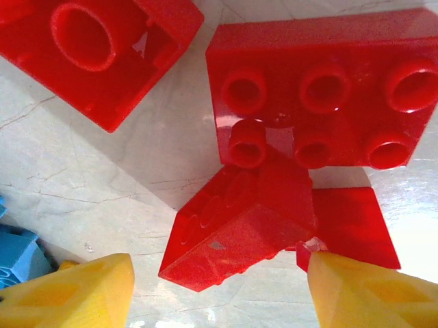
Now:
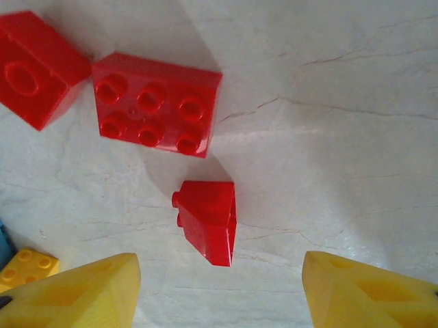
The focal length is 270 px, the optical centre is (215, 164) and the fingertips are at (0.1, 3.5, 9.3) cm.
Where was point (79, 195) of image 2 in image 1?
[140, 207]
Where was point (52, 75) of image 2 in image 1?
[150, 23]
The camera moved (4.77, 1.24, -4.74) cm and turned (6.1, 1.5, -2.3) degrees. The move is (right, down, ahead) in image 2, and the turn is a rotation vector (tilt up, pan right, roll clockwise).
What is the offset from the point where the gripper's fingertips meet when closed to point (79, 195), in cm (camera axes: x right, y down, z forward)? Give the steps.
Match in image 1: (140, 207)
Lens distortion: small
Without the rotation = (140, 207) rotated by (-6.1, -1.5, 2.3) degrees = (128, 234)
Parallax in x = 128 - 79 = 49 px
Pixels from centre = 128 - 215 = -87 px
Depth = (focal length × move right - pixels from centre × move ahead) / parallax = (270 × 4.77 - (-87) × (-4.74)) / 49 = (1287.9 - 412.38) / 49 = 875.52 / 49 = 17.9 cm
Right of the camera ≈ -9.2 cm
Down from the camera ≈ 2.1 cm
Offset = (right, down, depth) - fingertips = (-9.2, 2.1, 17.9) - (0.1, 3.5, 9.3) = (-9.3, -1.4, 8.6) cm
Would closing now pinch that exact spot? no
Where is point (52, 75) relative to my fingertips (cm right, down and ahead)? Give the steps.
Match in image 1: (150, 23)
Lens distortion: small
Without the rotation = (150, 23) rotated by (-6.1, -1.5, 2.3) degrees = (151, 55)
Parallax in x = 151 - 52 = 99 px
Pixels from centre = 151 - 215 = -64 px
Depth = (focal length × move right - pixels from centre × move ahead) / parallax = (270 × 4.77 - (-64) × (-4.74)) / 99 = (1287.9 - 303.36) / 99 = 984.54 / 99 = 9.9 cm
Right of the camera = (x - centre x) × depth / focal length = (52 - 215) × 9.9 / 270 = -6.0 cm
Down from the camera = (y - centre y) × depth / focal length = (75 - 164) × 9.9 / 270 = -3.3 cm
Offset = (right, down, depth) - fingertips = (-6.0, -3.3, 9.9) - (0.1, 3.5, 9.3) = (-6.1, -6.8, 0.6) cm
Would closing now pinch that exact spot? no
